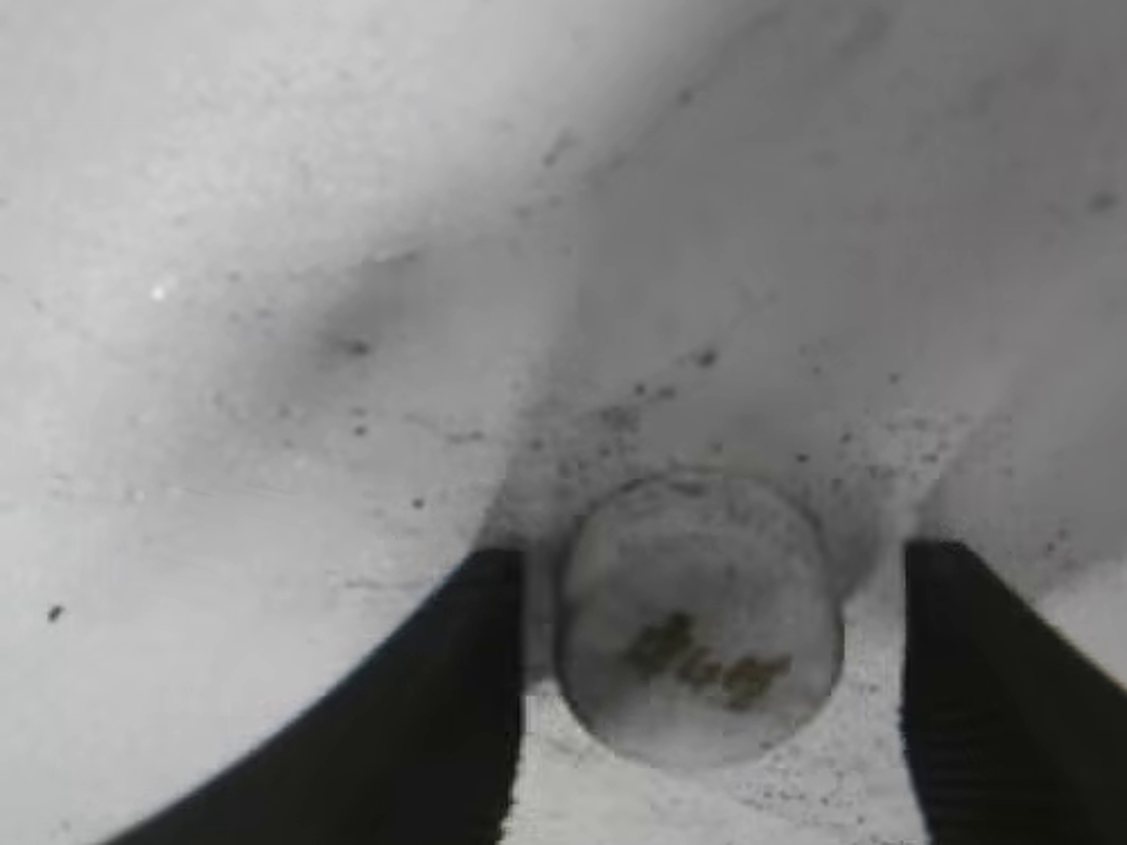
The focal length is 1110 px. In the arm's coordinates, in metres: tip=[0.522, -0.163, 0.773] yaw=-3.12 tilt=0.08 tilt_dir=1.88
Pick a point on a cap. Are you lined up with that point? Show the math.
Cap: at (696, 620)
Going straight down, the gripper lands at: (717, 633)
Error right in the image ≈ -0.003 m
Error up in the image ≈ 0.013 m
Image right, in the arm's axes = (cos(yaw), sin(yaw)) = (cos(-3.12), sin(-3.12)) = (-1.000, -0.022)
Image up, in the arm's axes = (-sin(yaw), cos(yaw)) = (0.022, -1.000)
Move = error right · image right + error up · image up = -0.003 · (-1.000, -0.022) + 0.013 · (0.022, -1.000) = (0.003, -0.013) m
Goal = tip + move = (0.522, -0.163) + (0.003, -0.013) = (0.525, -0.176) m
Distance to move = √(0.003² + (-0.013)²) = 0.013 m
Lined up (within 0.02 m)? 0.013 < 0.02, so yes
